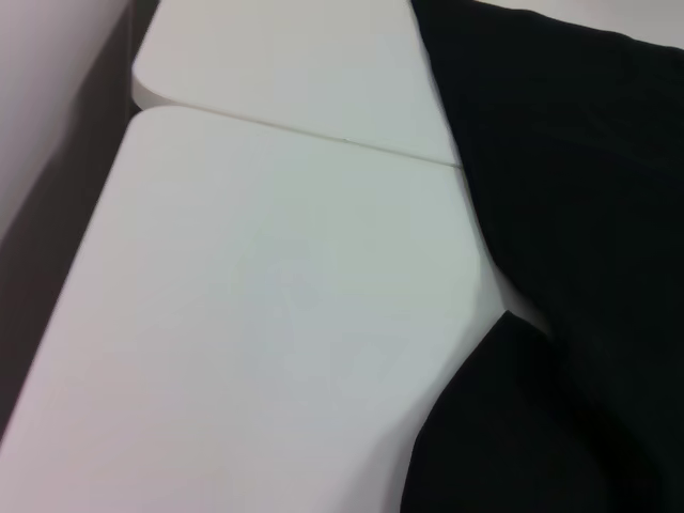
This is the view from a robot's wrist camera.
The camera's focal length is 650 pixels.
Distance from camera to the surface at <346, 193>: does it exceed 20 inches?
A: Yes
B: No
B
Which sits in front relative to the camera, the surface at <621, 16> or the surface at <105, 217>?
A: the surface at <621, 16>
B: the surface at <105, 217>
B
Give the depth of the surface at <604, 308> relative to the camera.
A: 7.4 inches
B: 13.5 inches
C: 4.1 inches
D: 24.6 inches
B
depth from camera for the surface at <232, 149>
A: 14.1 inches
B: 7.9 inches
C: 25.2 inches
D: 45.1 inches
A
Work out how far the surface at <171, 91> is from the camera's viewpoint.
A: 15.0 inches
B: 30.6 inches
A
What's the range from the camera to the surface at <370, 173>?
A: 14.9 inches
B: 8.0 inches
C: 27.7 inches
A
